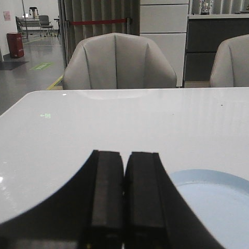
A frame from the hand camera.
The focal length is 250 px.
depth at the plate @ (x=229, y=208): 366mm.
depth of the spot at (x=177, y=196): 87mm.
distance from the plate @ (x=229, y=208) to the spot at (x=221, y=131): 254mm.
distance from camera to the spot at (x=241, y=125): 619mm.
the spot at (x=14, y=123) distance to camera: 664mm.
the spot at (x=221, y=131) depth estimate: 587mm.
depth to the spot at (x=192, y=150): 514mm.
